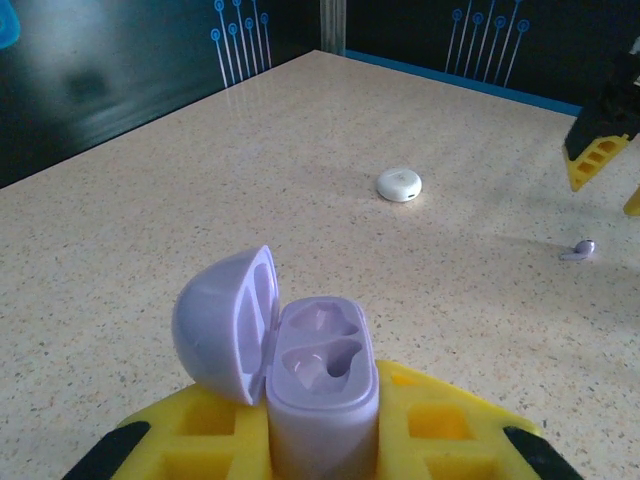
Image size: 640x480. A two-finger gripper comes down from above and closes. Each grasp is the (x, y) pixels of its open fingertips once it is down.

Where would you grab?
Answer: [[367, 186], [429, 193]]

